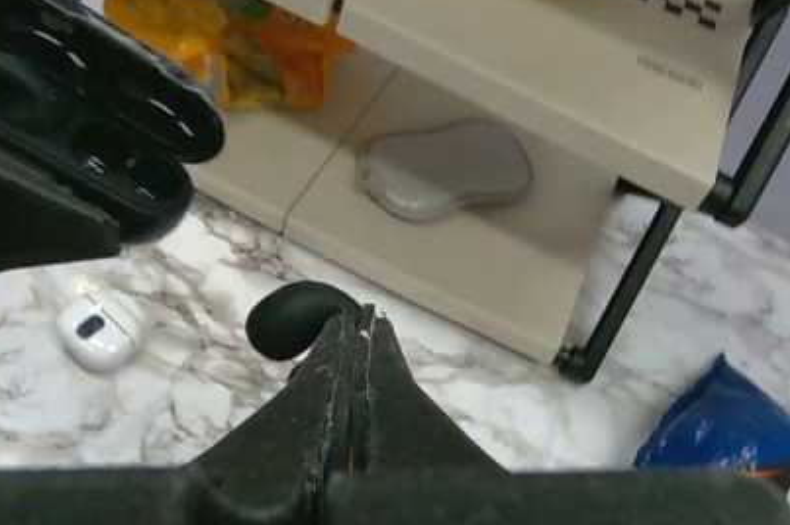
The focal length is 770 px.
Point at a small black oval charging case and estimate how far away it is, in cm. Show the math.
Location: (48, 79)
Edge pixels: (33, 162), (123, 34)
Size in the image = √((123 - 33)² + (162 - 34)²) = 156 px
Actual size ≈ 3.6 cm
Depth = focal length × actual size / size in the image = 770 × 3.6 / 156 = 17.8 cm
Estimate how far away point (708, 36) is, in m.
0.510
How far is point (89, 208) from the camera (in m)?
0.179
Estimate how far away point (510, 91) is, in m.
0.425
